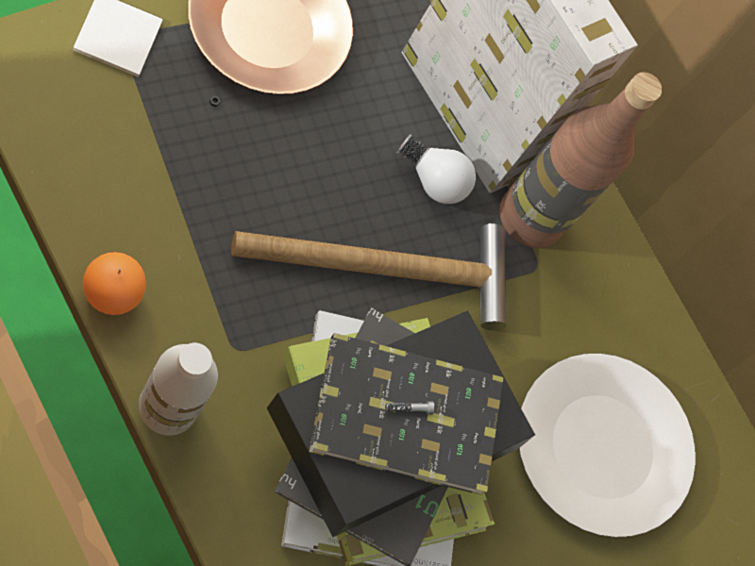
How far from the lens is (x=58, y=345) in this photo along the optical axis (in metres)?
2.671

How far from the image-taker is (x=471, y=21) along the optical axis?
6.039 feet

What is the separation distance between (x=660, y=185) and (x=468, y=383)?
75.3 centimetres

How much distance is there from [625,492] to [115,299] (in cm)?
55.8

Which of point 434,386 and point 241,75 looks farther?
point 241,75

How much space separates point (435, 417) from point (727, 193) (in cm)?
72.1

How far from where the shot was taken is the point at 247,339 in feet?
5.943

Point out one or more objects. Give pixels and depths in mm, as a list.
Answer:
- book [407,436]: 1699 mm
- plate [608,445]: 1877 mm

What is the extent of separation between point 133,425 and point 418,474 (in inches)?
11.16

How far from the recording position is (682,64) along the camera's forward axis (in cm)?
225.9

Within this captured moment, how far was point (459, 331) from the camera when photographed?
1770 millimetres

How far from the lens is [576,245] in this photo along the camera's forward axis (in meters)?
1.960

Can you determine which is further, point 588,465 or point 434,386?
point 588,465

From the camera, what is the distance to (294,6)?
1.967 meters

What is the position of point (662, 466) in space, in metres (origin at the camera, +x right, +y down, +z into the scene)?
(0.295, 0.191, 1.881)

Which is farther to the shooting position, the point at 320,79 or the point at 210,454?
the point at 320,79

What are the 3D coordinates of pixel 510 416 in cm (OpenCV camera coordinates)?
(12.8, 12.9, 175.1)

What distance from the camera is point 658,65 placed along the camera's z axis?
230.4 cm
